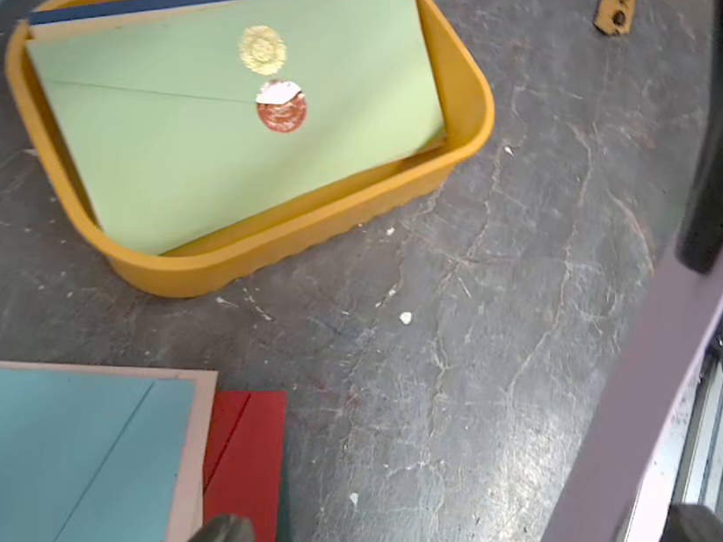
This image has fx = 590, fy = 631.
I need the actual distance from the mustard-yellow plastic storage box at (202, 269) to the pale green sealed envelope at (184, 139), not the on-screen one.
8.1 cm.

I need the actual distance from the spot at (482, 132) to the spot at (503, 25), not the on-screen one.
19.2 cm.

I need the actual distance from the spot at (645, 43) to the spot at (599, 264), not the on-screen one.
25.8 cm.

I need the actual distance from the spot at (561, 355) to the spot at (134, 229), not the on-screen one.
26.1 cm.

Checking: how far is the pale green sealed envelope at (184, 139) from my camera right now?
33.5 cm.

